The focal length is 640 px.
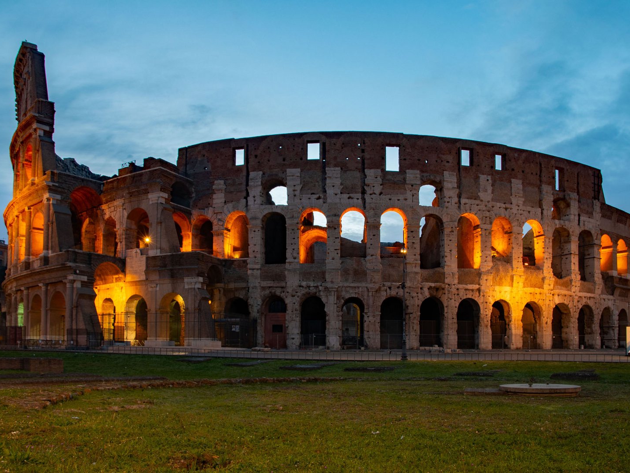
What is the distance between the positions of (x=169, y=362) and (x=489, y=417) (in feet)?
55.7

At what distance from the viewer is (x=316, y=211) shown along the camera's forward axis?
41.1 metres

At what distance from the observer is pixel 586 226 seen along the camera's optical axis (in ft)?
154

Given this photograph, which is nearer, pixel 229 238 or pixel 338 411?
pixel 338 411

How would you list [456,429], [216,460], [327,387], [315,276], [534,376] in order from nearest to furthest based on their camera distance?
1. [216,460]
2. [456,429]
3. [327,387]
4. [534,376]
5. [315,276]

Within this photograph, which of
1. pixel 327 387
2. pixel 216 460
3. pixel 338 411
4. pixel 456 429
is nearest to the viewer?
pixel 216 460

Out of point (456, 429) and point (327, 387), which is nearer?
point (456, 429)

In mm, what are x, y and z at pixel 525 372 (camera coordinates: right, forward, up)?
(6975, 20923, -4497)

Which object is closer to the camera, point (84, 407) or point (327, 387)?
point (84, 407)

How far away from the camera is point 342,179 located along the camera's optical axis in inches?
1614

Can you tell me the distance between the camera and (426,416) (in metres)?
10.3

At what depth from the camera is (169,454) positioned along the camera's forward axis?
743 cm

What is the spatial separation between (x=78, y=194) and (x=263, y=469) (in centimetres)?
4353

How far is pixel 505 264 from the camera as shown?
42.2 meters

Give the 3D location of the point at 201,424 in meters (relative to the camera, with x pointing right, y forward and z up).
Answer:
(-1.63, 9.28, -2.72)

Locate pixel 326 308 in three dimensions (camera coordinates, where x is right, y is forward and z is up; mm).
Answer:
(706, 40027, -4518)

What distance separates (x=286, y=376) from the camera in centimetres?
1804

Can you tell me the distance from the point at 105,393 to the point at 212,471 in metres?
6.43

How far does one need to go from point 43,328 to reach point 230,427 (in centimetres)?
3478

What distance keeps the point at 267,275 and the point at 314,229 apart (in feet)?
22.7

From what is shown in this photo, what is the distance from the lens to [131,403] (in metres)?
11.3

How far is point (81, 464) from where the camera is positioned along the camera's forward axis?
6766mm

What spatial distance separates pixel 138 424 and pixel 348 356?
21395 mm
